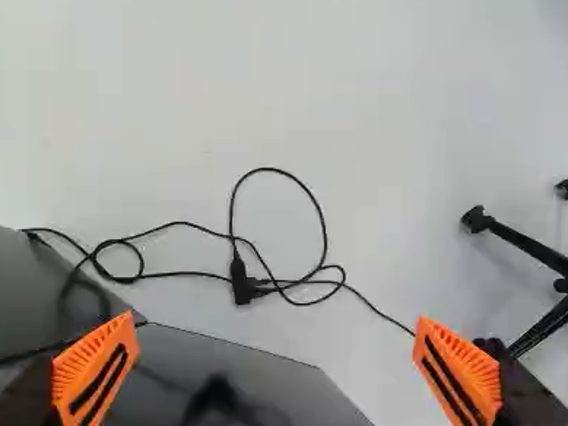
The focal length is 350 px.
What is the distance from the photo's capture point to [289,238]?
989 mm

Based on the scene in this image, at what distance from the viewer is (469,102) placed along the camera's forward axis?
1160 mm

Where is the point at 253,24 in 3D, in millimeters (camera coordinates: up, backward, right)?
(583, -1141, -97)

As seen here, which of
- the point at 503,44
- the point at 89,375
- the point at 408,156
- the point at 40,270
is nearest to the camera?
the point at 89,375

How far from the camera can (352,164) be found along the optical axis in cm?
106.5

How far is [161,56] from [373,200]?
2.505 feet

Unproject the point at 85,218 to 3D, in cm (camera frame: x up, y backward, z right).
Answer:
(-1.5, -93.6, -54.2)

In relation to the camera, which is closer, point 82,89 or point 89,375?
point 89,375

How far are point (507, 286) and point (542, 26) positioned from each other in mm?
917

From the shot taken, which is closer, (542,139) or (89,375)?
(89,375)

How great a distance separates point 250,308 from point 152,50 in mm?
818

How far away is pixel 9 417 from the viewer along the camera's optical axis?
0.330 ft

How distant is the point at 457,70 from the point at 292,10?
0.563 m

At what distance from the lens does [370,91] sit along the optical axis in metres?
1.130

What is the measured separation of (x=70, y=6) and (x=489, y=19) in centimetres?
134.4

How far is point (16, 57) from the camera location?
1022mm

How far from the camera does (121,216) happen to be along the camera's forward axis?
3.114 ft

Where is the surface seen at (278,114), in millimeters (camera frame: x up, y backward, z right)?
(291, -1077, -19)

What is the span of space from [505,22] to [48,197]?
1.548 m

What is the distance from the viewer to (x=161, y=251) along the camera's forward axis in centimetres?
93.8

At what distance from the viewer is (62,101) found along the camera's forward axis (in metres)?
1.007

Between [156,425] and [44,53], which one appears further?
[44,53]

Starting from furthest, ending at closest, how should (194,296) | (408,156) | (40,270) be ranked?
(408,156), (194,296), (40,270)
